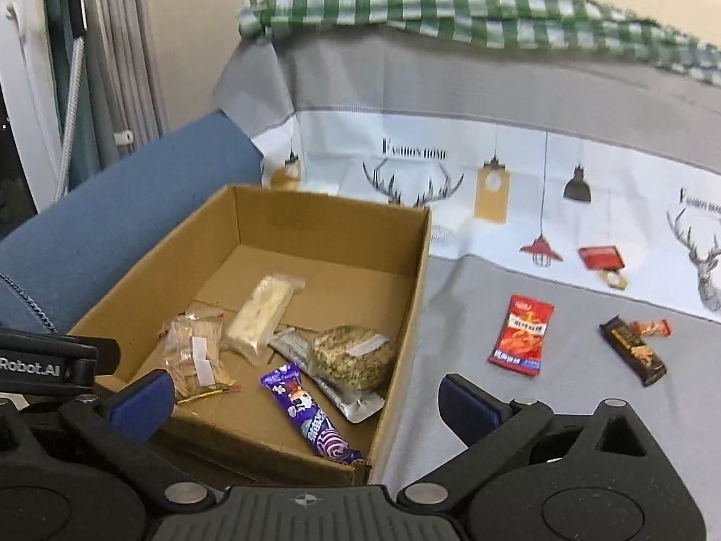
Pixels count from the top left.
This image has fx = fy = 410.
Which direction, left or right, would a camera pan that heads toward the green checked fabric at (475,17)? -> right
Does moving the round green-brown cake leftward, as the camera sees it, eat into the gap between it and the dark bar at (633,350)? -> no
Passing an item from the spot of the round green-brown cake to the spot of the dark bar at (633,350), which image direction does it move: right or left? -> right
